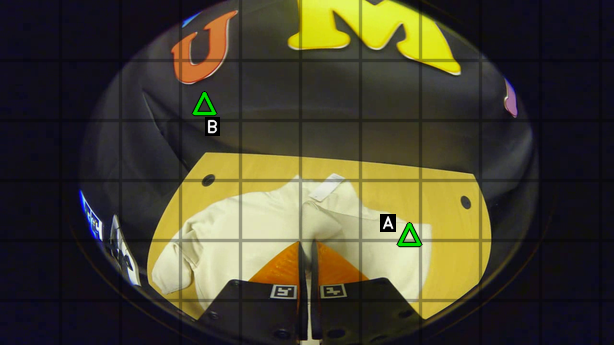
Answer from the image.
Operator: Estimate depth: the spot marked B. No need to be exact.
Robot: 36 cm
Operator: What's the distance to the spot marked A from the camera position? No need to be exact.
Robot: 25 cm
